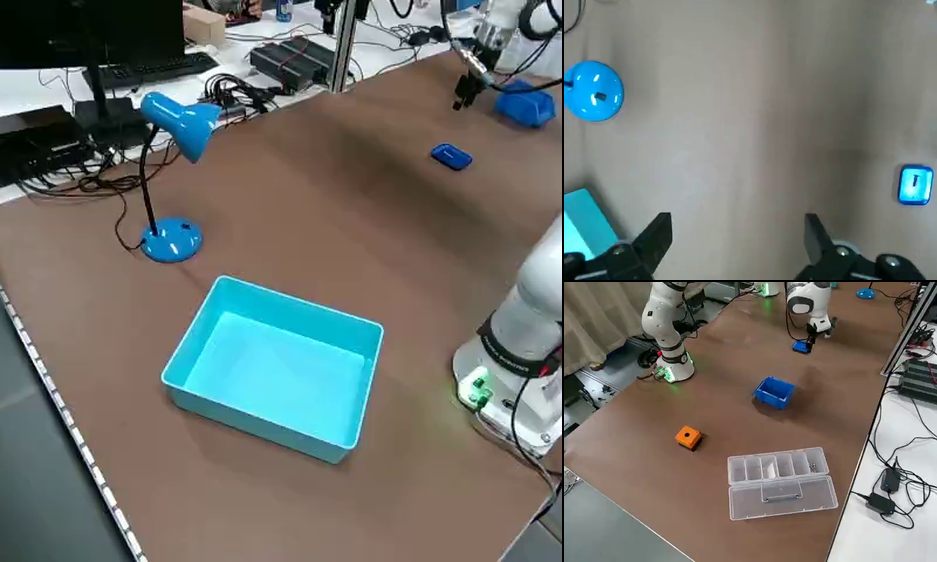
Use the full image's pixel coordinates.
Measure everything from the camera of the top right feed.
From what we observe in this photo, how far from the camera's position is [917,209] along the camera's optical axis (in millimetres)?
625

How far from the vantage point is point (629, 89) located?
55.1cm

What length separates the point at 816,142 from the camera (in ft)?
1.929

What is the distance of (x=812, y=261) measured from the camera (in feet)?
0.399

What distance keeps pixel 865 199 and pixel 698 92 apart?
0.525 m

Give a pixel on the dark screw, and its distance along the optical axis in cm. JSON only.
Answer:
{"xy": [915, 180], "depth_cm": 60.1}

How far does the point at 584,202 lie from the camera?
0.527 meters

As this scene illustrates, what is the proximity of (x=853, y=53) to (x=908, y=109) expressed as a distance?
0.684ft

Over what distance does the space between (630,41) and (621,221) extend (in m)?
0.455

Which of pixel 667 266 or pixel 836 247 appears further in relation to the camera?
pixel 667 266

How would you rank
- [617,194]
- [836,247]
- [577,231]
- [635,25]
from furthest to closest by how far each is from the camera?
[617,194] > [635,25] > [577,231] > [836,247]

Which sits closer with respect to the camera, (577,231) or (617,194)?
(577,231)

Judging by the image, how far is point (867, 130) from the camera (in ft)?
1.936

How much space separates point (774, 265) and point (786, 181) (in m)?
0.244

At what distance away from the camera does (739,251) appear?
0.615m

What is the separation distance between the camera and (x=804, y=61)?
22.12 inches

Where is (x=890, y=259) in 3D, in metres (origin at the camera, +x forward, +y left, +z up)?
(0.090, -0.056, -0.047)

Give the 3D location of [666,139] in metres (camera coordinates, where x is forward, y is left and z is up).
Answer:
(0.570, 0.215, 0.009)
